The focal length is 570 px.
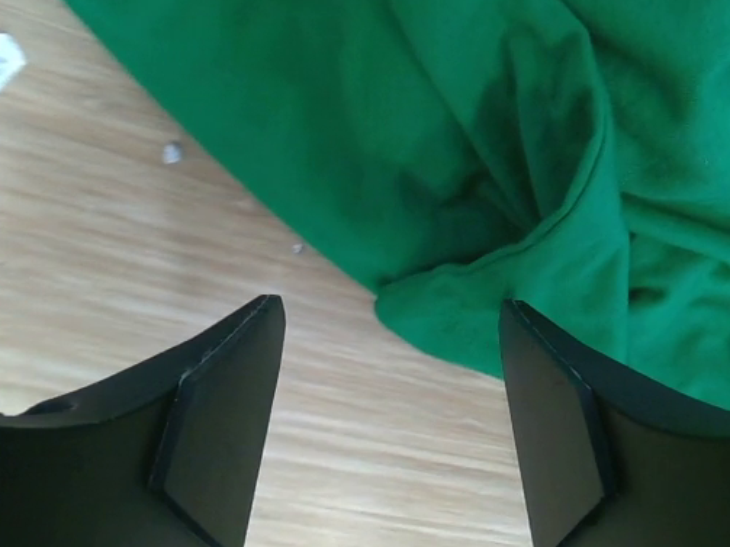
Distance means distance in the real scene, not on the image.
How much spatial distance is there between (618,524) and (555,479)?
1.16 inches

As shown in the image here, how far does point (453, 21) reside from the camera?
128mm

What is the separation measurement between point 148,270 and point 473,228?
0.098m

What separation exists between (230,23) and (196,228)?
0.059 m

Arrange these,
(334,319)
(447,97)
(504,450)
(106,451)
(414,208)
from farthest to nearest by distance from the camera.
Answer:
(504,450)
(334,319)
(414,208)
(447,97)
(106,451)

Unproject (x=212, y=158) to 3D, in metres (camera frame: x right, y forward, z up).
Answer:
(-0.043, 0.163, 0.033)

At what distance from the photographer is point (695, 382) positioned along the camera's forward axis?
18.1 centimetres

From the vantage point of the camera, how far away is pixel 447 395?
0.671ft

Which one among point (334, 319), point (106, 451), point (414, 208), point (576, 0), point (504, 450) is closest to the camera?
point (106, 451)

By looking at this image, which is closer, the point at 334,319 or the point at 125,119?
the point at 125,119

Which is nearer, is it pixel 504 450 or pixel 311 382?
pixel 311 382

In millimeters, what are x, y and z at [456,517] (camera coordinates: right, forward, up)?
(37, 228, -97)

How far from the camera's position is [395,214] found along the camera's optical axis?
0.167 metres

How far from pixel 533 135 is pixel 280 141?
0.222 feet

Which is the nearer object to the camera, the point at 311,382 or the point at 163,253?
the point at 163,253

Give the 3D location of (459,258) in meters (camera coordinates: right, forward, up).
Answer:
(0.029, 0.172, 0.004)

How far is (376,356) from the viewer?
0.195 metres

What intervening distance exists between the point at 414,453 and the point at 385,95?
0.130 metres

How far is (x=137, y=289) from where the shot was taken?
175mm

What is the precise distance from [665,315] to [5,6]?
202mm

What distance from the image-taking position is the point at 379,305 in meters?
0.177

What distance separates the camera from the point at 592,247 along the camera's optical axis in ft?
0.477

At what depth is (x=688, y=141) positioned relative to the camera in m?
0.121
